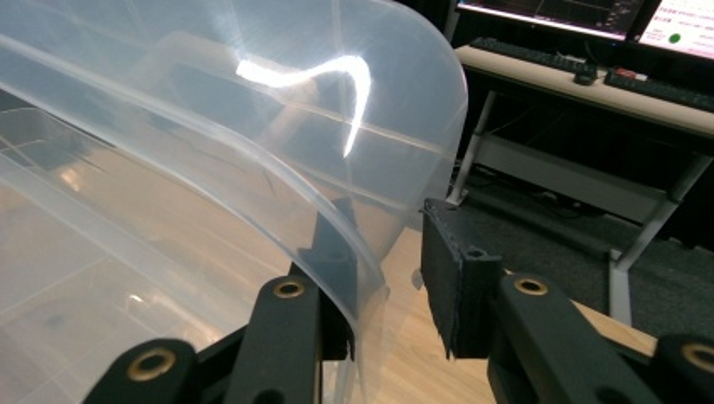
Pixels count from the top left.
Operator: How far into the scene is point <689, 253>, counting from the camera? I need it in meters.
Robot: That's 1.8 metres.
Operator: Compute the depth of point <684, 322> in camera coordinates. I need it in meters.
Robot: I'd say 1.4 metres.
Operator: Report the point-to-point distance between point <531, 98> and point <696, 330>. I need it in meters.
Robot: Around 1.2 metres, point to point.
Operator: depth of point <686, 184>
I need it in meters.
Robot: Roughly 1.3 metres from the viewpoint.
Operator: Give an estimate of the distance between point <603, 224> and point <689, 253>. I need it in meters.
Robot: Best guess: 0.4 metres.
